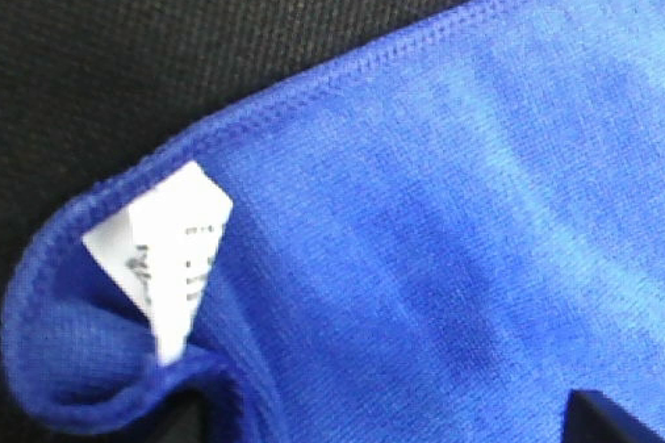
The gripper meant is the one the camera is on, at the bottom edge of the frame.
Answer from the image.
(1) Left or right: where is the white tag seen at (x=164, y=263) relative to the jaws?
Solution: left
(2) Vertically, in the tool's frame, how far is it from the tool tip's line to the white tag seen at (x=164, y=263) in centimeters?
Solution: up 3.4 cm
